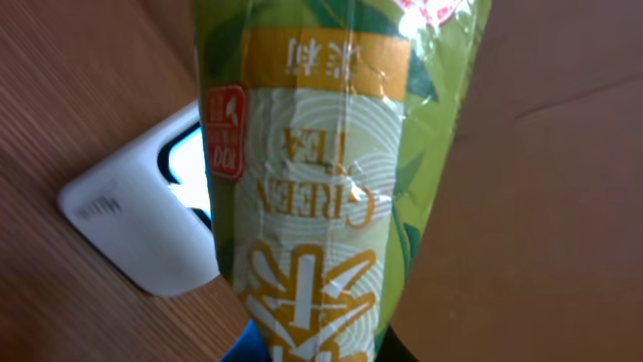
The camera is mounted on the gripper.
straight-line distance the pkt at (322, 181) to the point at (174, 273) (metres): 0.160
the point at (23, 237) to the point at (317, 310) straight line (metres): 0.180
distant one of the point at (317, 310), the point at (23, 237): point at (23, 237)
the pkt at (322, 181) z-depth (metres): 0.055
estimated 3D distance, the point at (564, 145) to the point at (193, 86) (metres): 0.299
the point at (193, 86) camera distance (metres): 0.284
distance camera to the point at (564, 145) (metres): 0.238
